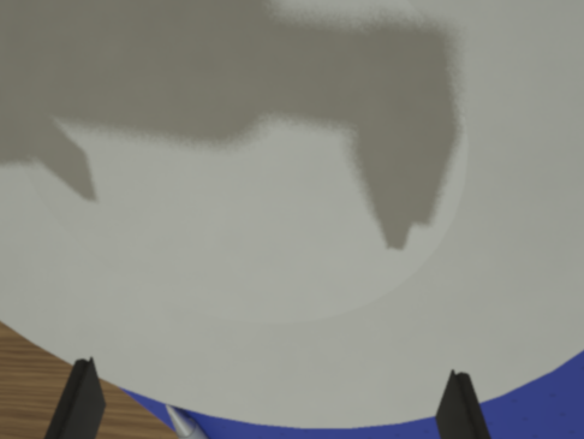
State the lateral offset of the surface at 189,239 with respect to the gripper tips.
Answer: Estimate: 3 cm left.
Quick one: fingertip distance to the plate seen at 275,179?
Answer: The plate seen at 275,179 is 6 cm away.
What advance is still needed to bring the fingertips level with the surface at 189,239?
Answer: 7 cm.
